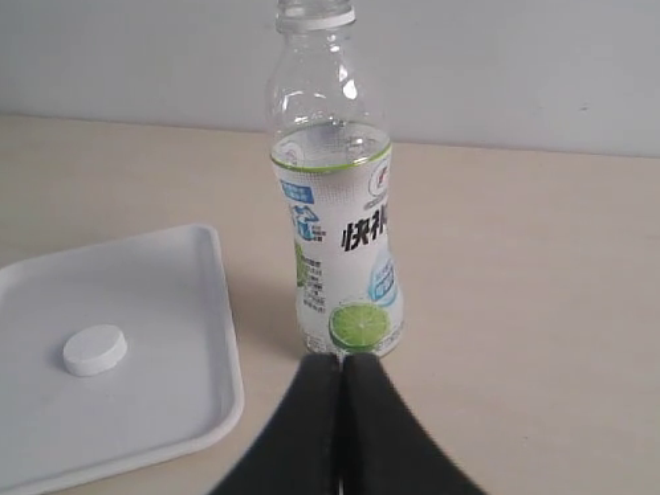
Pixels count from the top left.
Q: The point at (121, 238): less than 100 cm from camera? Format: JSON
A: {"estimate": true}
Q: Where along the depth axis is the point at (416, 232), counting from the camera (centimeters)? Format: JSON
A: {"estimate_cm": 55.6}
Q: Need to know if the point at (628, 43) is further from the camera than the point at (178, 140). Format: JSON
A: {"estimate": false}
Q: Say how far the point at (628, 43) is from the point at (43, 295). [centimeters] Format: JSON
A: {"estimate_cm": 54.7}
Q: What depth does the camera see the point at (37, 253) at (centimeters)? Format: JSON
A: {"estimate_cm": 60.4}
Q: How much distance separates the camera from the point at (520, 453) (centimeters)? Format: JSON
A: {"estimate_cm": 35.5}
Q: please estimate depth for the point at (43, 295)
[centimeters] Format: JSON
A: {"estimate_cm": 54.0}
